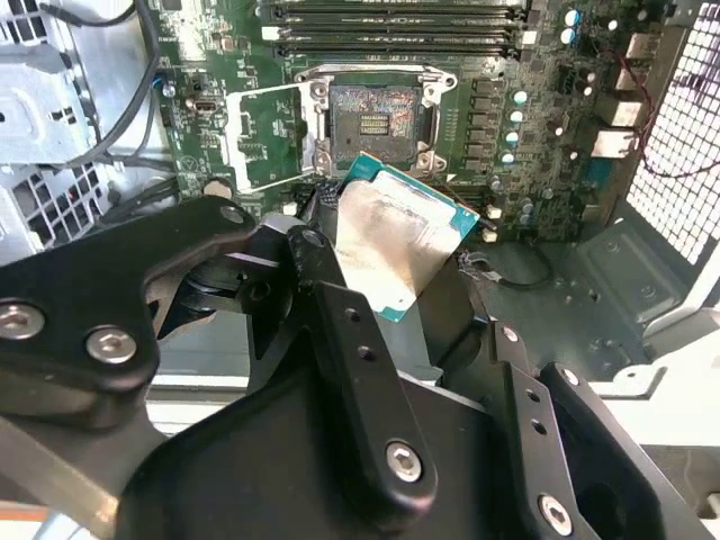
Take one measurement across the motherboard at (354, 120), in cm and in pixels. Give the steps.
Real size ≈ 30.3 cm
Endpoints: (163, 120), (644, 120)
Size in pixels = 644 - 163 = 481 px
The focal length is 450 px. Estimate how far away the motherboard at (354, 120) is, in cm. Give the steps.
Depth = focal length * real size / size in pixels = 450 * 30.3 / 481 = 28.3 cm
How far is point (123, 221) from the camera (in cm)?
35.4
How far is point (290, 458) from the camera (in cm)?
6.2
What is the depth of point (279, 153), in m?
0.312
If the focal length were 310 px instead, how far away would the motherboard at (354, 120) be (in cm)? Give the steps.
Depth = focal length * real size / size in pixels = 310 * 30.3 / 481 = 19.5 cm
